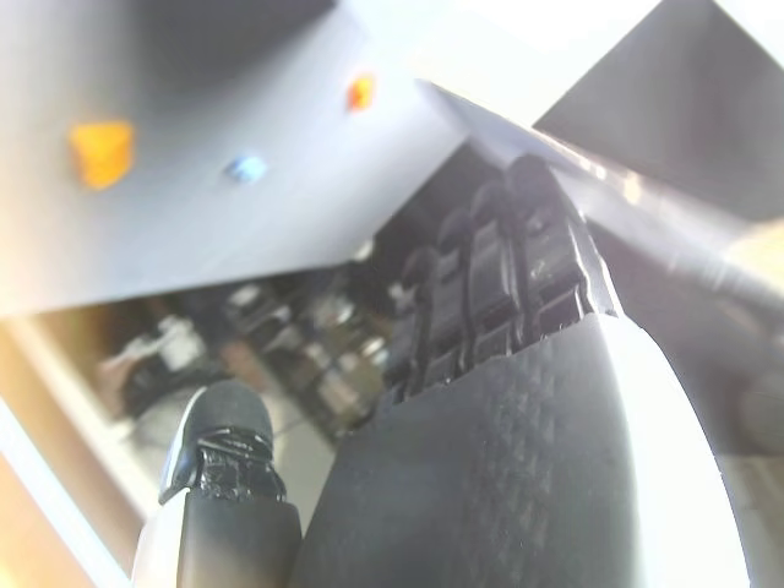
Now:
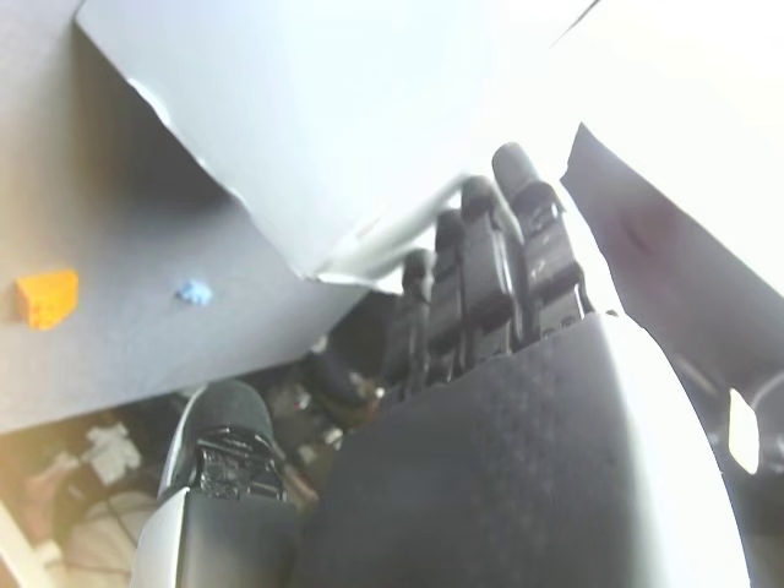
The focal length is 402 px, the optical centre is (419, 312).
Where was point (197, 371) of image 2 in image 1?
[251, 260]
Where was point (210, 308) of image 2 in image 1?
[261, 187]
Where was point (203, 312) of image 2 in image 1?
[255, 192]
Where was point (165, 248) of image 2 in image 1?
[214, 107]
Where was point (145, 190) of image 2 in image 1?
[189, 26]
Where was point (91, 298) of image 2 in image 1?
[141, 161]
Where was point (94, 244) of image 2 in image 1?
[140, 93]
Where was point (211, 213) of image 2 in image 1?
[260, 67]
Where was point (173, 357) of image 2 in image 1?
[226, 241]
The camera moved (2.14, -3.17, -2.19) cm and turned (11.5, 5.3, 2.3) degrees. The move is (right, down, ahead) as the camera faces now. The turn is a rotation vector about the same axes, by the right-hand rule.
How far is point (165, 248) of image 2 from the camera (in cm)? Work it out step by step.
In image 1: (214, 107)
Lens distortion: small
Without the rotation = (214, 107) rotated by (-11.5, -5.3, -2.3) degrees = (176, 201)
Parallax in y = 201 − 248 = -47 px
Pixels from centre = 201 − 312 = -111 px
Depth = (focal length × move down − pixels from centre × move ahead) / parallax = (402 × (-3.17) − (-111) × (-2.19)) / (-47) = (-1274.34 − 243.09) / (-47) = -1517.43 / (-47) = 32.3 cm
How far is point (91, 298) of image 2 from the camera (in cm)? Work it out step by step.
In image 1: (141, 161)
Lens distortion: small
Without the rotation = (141, 161) rotated by (-11.5, -5.3, -2.3) degrees = (94, 252)
Parallax in y = 252 − 298 = -46 px
Pixels from centre = 252 − 312 = -60 px
Depth = (focal length × move down − pixels from centre × move ahead) / parallax = (402 × (-3.17) − (-60) × (-2.19)) / (-46) = (-1274.34 − 131.4) / (-46) = -1405.74 / (-46) = 30.6 cm
